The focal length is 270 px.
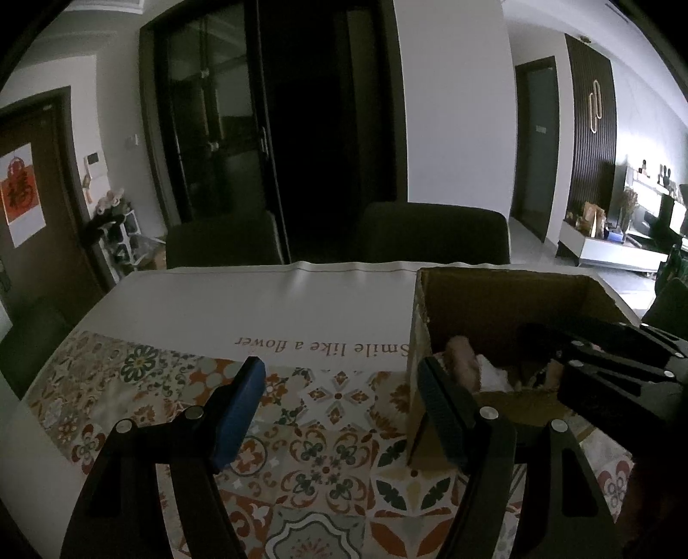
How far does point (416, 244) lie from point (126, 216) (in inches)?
74.27

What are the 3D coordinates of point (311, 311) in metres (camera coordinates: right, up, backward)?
(-0.050, -0.032, -0.458)

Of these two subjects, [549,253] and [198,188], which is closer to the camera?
[198,188]

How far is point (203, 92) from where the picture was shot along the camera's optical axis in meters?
1.098

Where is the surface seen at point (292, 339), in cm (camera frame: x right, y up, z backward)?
(-7.6, -7.3, -40.3)

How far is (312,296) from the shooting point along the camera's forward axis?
0.494 m

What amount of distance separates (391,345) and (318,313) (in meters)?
0.142

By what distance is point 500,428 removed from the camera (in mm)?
63

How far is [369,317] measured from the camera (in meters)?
0.430

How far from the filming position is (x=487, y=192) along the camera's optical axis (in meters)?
1.172

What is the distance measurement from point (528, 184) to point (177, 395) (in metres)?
3.730

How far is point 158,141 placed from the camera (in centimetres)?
120.8

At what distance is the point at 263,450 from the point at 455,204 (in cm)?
136.2

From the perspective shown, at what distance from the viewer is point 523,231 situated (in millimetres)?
2533

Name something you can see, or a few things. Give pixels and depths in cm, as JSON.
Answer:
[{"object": "patterned runner", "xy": [327, 447], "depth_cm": 25.3}, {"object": "box", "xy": [508, 297], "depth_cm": 24.7}, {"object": "white cloth", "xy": [492, 372], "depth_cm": 22.9}, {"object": "worktop", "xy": [258, 301], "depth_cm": 49.4}]

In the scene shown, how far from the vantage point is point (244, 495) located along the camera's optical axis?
20.4cm

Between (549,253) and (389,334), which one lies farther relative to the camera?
(549,253)
